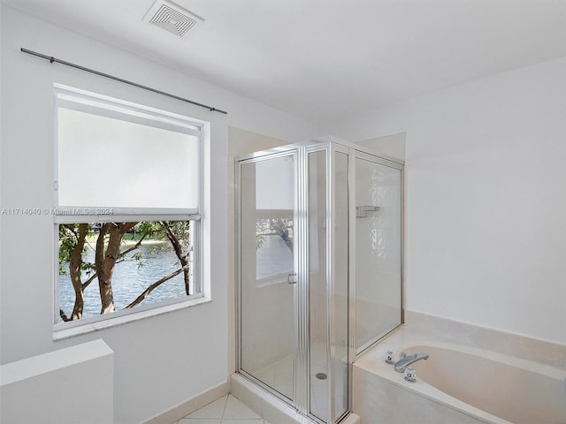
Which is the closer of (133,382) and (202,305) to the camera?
(133,382)

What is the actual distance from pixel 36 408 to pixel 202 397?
1353mm

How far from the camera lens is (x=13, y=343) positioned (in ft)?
4.70

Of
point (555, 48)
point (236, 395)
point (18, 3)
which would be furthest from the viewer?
point (236, 395)

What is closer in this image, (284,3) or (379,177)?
(284,3)

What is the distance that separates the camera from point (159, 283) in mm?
2090

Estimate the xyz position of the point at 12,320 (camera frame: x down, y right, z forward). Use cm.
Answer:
(50, -126, 143)

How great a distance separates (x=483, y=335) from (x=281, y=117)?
2.32 meters

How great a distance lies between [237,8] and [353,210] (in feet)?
4.18

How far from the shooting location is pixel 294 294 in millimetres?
1976

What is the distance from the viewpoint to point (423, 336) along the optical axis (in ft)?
7.81

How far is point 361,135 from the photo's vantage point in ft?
9.34

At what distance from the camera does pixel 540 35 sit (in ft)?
5.46

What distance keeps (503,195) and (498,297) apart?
697mm

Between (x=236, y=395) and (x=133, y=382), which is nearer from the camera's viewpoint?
(x=133, y=382)

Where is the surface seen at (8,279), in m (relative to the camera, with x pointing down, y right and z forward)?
(0.31, -1.27, 1.42)

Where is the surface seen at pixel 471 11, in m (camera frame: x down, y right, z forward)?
(-0.96, 0.90, 1.47)

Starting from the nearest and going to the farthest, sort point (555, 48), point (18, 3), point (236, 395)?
1. point (18, 3)
2. point (555, 48)
3. point (236, 395)

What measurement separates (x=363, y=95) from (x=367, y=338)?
1869mm

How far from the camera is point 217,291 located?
2.26 metres

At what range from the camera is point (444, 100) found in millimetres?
2342

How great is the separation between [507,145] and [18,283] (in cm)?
294

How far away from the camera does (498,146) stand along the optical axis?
2.11m
